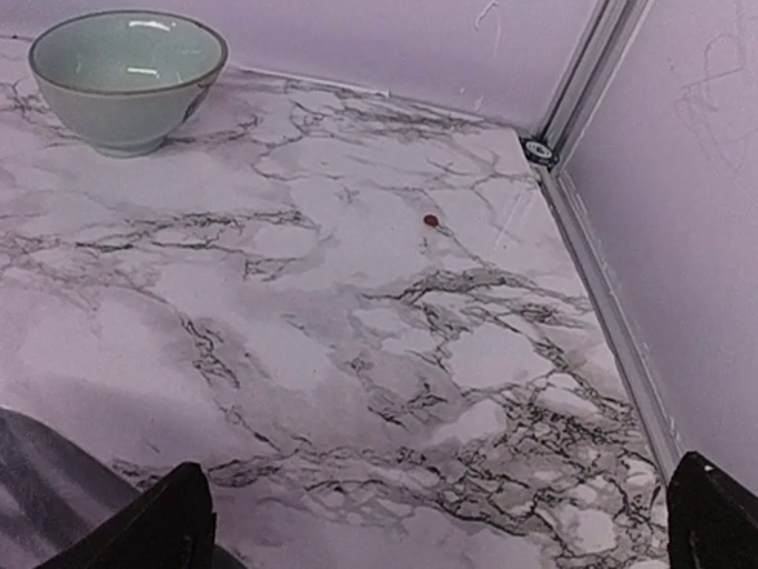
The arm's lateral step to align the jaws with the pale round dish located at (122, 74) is 198mm to the left.
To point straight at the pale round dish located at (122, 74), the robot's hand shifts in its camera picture up.
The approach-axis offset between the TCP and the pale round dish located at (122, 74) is 238mm.
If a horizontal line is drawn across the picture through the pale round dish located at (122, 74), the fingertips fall below it.
